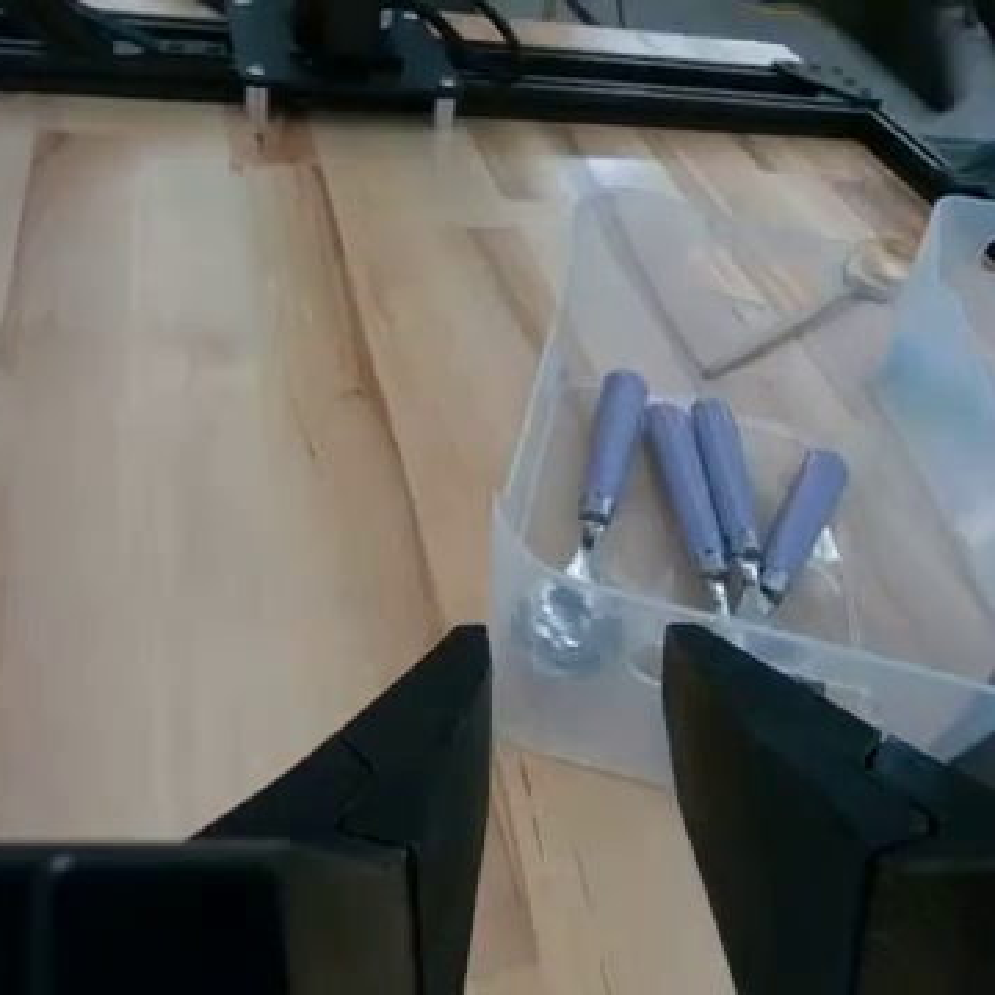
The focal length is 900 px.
If the gripper moves 200 mm in the direction it points, is it still short of the lavender handle seen at (x=626, y=388), or not?
Options: Yes | No
Yes
Does the end effector have to travel left to line up with the lavender handle seen at (x=626, y=388)?
Options: No | Yes
No
